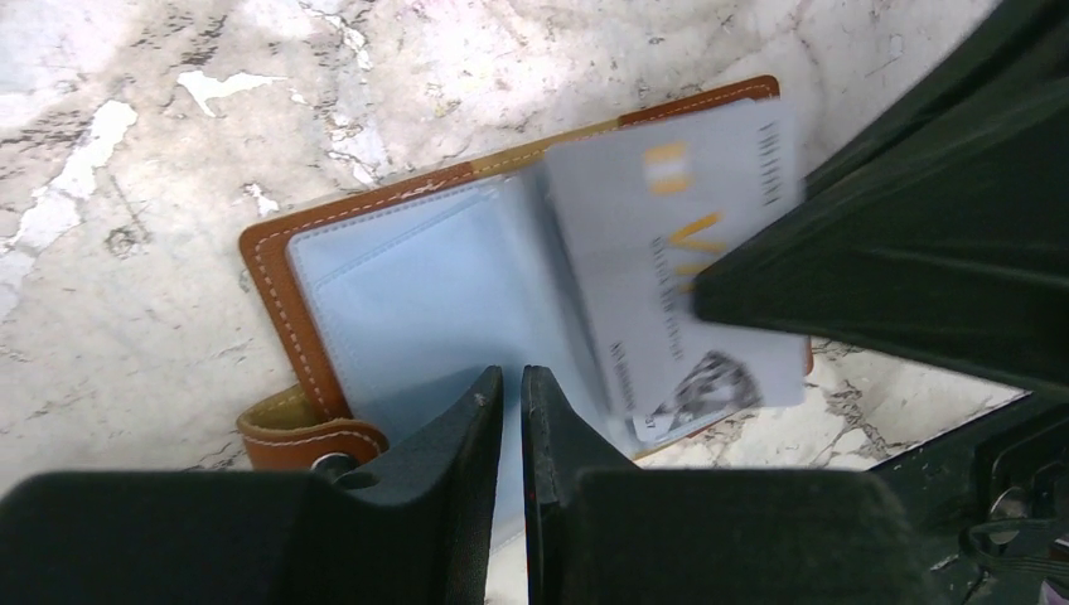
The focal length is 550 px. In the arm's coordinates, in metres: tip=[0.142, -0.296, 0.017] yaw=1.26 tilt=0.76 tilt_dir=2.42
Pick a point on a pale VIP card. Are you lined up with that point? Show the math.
Pale VIP card: at (670, 188)
Spot straight below the gripper: (502, 367)
Error right in the picture: about 0.034 m
Error up in the picture: about 0.050 m
Picture right, in the arm's axes = (cos(yaw), sin(yaw)) = (cos(1.26), sin(1.26)) = (0.306, 0.952)
Picture up, in the arm's axes = (-sin(yaw), cos(yaw)) = (-0.952, 0.306)
Move = error right * picture right + error up * picture up = 0.034 * (0.306, 0.952) + 0.050 * (-0.952, 0.306) = (-0.037, 0.048) m
Goal = tip + move = (0.142, -0.296) + (-0.037, 0.048) = (0.105, -0.248) m
Distance to move = sqrt((-0.037)^2 + 0.048^2) = 0.061 m
Lined up (within 0.02 m)? 0.061 >= 0.02, so no
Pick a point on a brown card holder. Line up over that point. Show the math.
Brown card holder: at (284, 448)
Spot straight below the gripper: (502, 367)
Error right in the picture: about -0.057 m
Error up in the picture: about -0.006 m
Picture right, in the arm's axes = (cos(yaw), sin(yaw)) = (cos(1.26), sin(1.26)) = (0.306, 0.952)
Picture up, in the arm's axes = (-sin(yaw), cos(yaw)) = (-0.952, 0.306)
Move = error right * picture right + error up * picture up = -0.057 * (0.306, 0.952) + (-0.006) * (-0.952, 0.306) = (-0.012, -0.056) m
Goal = tip + move = (0.142, -0.296) + (-0.012, -0.056) = (0.130, -0.352) m
Distance to move = sqrt((-0.012)^2 + (-0.056)^2) = 0.057 m
Already lined up (within 0.02 m)? 0.057 >= 0.02, so no
